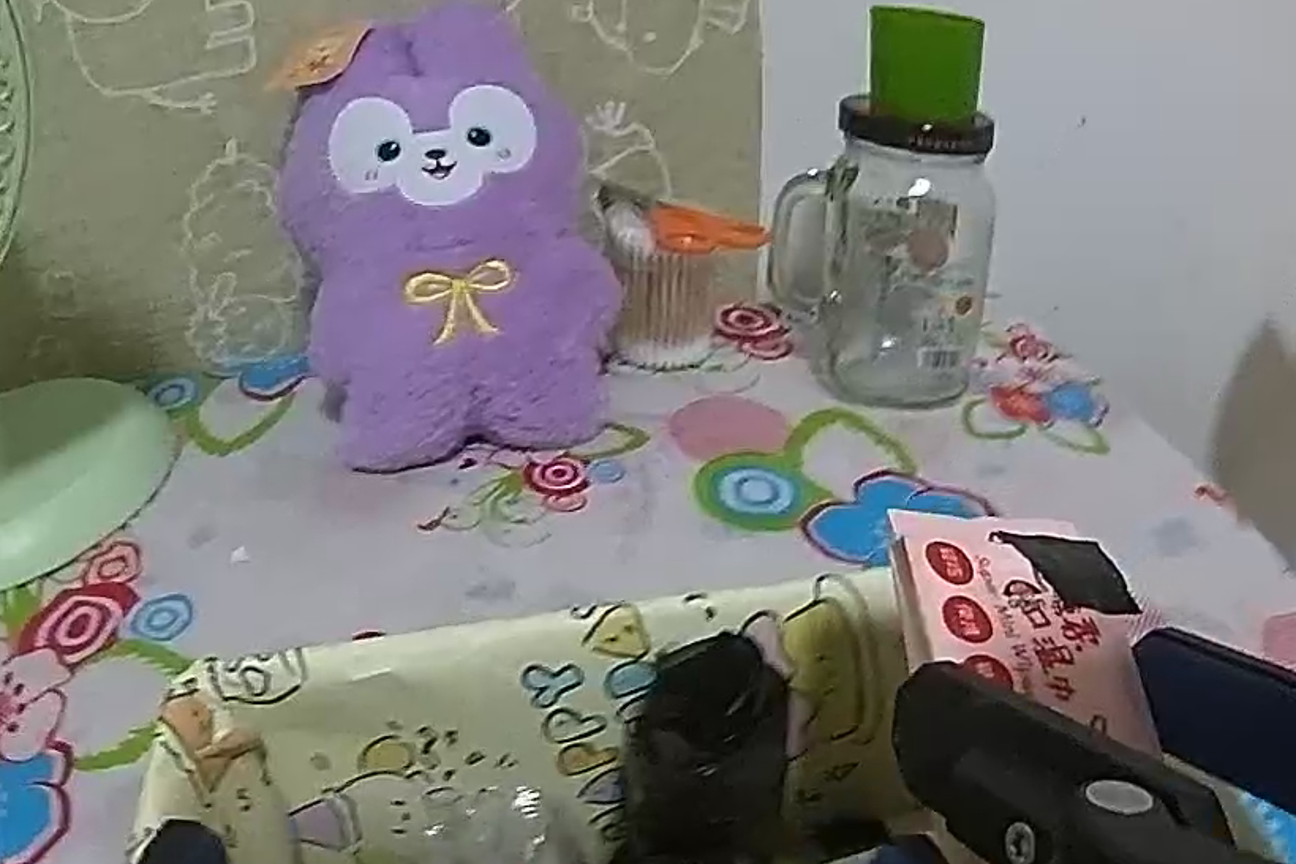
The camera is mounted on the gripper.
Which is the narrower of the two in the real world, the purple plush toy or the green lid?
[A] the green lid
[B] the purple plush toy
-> [A]
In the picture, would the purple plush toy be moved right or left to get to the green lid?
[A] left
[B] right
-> [B]
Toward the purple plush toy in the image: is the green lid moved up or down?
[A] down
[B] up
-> [A]
